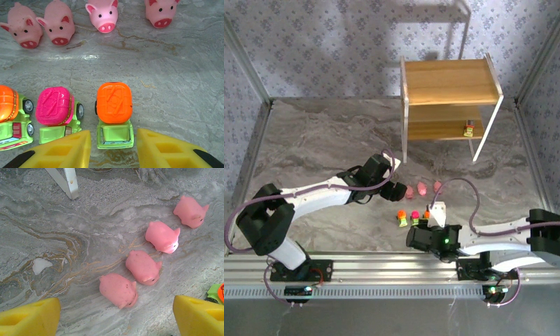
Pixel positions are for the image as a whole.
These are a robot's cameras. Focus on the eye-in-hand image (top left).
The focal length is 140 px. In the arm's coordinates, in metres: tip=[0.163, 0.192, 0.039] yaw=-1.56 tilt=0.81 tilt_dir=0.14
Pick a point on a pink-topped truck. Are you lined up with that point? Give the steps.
Pink-topped truck: at (53, 105)
Where the gripper would land if it went straight down: (114, 135)
Gap right in the picture ≈ -0.043 m
Gap up in the picture ≈ 0.020 m
Picture right, in the arm's axes = (cos(yaw), sin(yaw)) = (cos(-1.56), sin(-1.56)) = (0.011, -1.000)
Picture up, in the arm's axes = (-sin(yaw), cos(yaw)) = (1.000, 0.011)
Move = gap right × picture right + gap up × picture up = -0.043 × (0.011, -1.000) + 0.020 × (1.000, 0.011) = (0.020, 0.043) m
Target = tip + move = (0.163, 0.192) + (0.020, 0.043) = (0.183, 0.235) m
Distance to move = √(0.020² + 0.043²) = 0.047 m
Lined up (within 0.02 m)? 0.047 ≥ 0.02, so no
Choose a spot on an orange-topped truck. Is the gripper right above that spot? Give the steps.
Orange-topped truck: at (114, 102)
Where the gripper would land if it went straight down: (114, 135)
Gap right in the picture ≈ 0.002 m
Gap up in the picture ≈ 0.021 m
Picture right, in the arm's axes = (cos(yaw), sin(yaw)) = (cos(-1.56), sin(-1.56)) = (0.011, -1.000)
Picture up, in the arm's axes = (-sin(yaw), cos(yaw)) = (1.000, 0.011)
Move = gap right × picture right + gap up × picture up = 0.002 × (0.011, -1.000) + 0.021 × (1.000, 0.011) = (0.021, -0.002) m
Target = tip + move = (0.163, 0.192) + (0.021, -0.002) = (0.184, 0.190) m
Distance to move = √(0.021² + (-0.002)²) = 0.021 m
Lined up (within 0.02 m)? 0.021 ≥ 0.02, so no
